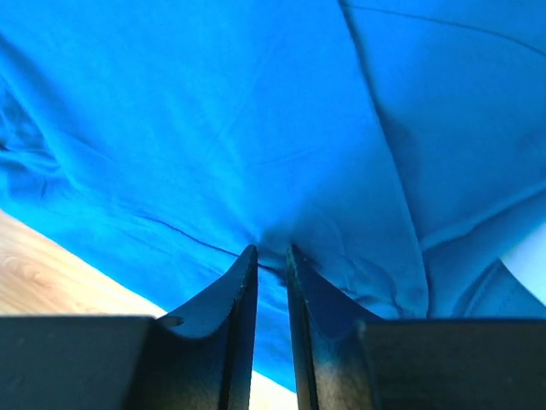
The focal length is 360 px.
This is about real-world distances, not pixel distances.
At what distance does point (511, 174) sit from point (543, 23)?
0.039 metres

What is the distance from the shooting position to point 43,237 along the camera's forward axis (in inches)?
9.40

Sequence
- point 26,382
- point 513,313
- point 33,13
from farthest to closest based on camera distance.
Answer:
1. point 33,13
2. point 513,313
3. point 26,382

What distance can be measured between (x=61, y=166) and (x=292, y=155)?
12.4cm

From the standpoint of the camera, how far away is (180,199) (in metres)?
0.156

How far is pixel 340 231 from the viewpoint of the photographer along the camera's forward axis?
5.27 inches

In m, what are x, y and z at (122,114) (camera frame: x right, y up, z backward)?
(-0.063, 0.038, -0.151)

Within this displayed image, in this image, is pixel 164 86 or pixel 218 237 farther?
pixel 218 237

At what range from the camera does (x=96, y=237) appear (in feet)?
0.642

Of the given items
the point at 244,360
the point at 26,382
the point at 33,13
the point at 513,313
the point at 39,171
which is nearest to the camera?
the point at 26,382

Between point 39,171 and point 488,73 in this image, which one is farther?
point 39,171

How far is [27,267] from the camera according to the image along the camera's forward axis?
0.271m

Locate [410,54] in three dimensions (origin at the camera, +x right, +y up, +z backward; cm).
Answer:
(3.8, 4.1, -9.9)

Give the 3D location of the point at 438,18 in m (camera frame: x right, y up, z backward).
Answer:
(0.043, 0.048, -0.092)

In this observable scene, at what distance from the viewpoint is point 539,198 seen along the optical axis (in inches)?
4.01

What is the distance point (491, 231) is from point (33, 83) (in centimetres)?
19.3

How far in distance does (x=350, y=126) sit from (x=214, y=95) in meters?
0.050

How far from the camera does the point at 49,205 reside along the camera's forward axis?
0.197 metres

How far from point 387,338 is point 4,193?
24.1 centimetres

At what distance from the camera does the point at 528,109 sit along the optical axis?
0.094 meters

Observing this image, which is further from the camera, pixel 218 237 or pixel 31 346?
pixel 218 237

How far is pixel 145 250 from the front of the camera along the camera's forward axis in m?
0.185

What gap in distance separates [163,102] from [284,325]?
112 mm
